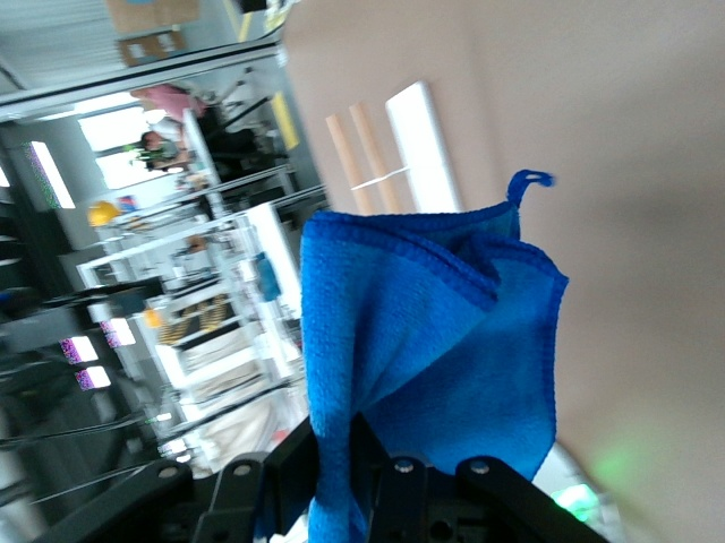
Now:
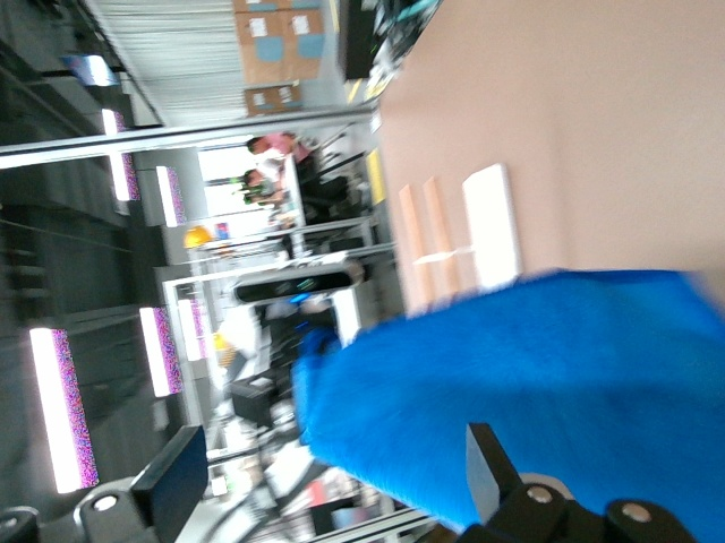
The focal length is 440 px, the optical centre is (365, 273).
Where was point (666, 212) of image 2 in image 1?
[582, 98]
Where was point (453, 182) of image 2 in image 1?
[376, 106]
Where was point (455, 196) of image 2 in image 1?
[380, 120]
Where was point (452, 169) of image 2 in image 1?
[373, 92]
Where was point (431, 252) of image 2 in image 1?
[367, 177]
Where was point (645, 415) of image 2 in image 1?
moved
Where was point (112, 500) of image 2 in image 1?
on the gripper
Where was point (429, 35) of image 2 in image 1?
out of view
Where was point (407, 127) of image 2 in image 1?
[317, 56]
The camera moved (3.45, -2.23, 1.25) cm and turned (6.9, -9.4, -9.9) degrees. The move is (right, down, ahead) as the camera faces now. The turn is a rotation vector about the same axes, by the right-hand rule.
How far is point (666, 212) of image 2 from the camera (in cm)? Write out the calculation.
Match in image 1: (582, 98)
Lens distortion: small
Corrected for the turn = (582, 98) rotated by (-6.9, 9.4, 9.9) degrees = (695, 190)
Shift in x = 695 - 666 = 29 px
Pixels from centre = 695 - 365 = 330 px
Depth = (focal length * move right - pixels from centre * move ahead) / shift = (440 * 3.45 - 330 * 1.25) / 29 = (1518 - 412.5) / 29 = 1105.5 / 29 = 38.1 cm
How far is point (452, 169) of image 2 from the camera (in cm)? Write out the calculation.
Match in image 1: (373, 92)
Lens distortion: small
Corrected for the turn = (373, 92) rotated by (-6.9, 9.4, 9.9) degrees = (470, 158)
Shift in x = 470 - 452 = 18 px
Pixels from centre = 470 - 365 = 105 px
Depth = (focal length * move right - pixels from centre * move ahead) / shift = (440 * 3.45 - 105 * 1.25) / 18 = (1518 - 131.25) / 18 = 1386.75 / 18 = 77.0 cm
